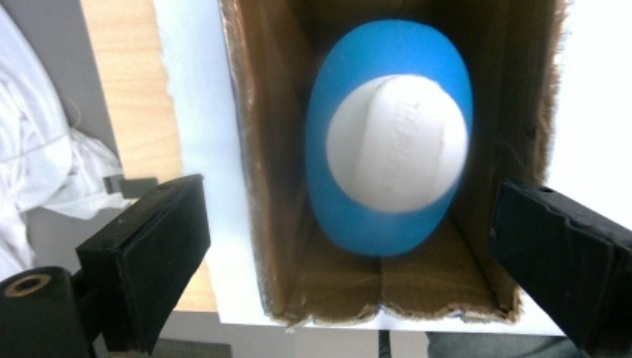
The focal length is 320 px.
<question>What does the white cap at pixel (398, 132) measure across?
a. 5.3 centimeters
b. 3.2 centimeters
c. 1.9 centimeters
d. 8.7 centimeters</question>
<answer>b</answer>
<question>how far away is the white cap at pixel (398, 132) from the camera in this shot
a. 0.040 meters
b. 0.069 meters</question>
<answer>b</answer>
